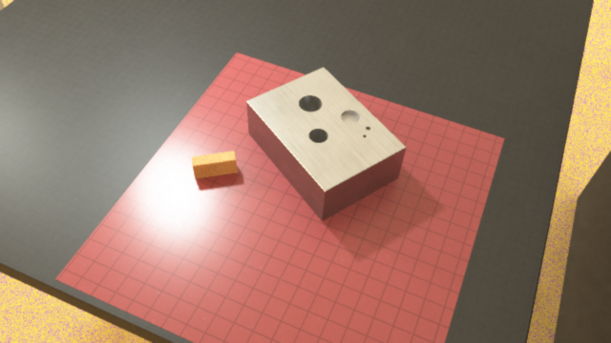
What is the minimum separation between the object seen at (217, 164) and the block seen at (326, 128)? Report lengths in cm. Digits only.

4.1

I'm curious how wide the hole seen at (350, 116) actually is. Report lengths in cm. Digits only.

2.4

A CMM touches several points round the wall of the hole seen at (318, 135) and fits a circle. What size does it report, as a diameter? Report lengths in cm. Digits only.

2.4

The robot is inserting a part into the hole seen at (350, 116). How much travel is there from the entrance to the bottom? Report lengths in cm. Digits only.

0.6

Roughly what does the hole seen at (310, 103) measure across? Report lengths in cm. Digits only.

3.0

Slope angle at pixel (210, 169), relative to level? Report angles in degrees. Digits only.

89

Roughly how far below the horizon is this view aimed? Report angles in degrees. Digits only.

52

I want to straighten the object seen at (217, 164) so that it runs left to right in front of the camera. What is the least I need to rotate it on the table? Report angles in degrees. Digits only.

12

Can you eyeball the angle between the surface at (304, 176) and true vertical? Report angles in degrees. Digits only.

0

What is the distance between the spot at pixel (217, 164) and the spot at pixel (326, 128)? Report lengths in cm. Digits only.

14.2

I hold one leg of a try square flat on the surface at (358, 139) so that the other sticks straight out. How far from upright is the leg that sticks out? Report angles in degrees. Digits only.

1

